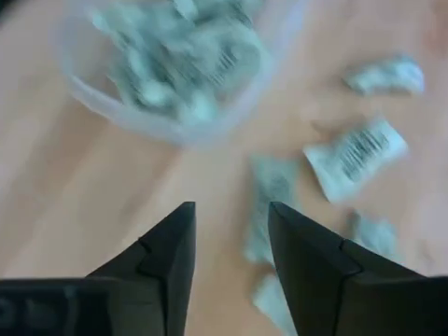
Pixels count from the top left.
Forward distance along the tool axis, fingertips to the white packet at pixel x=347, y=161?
6.3 centimeters
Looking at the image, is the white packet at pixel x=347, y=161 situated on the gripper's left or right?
right
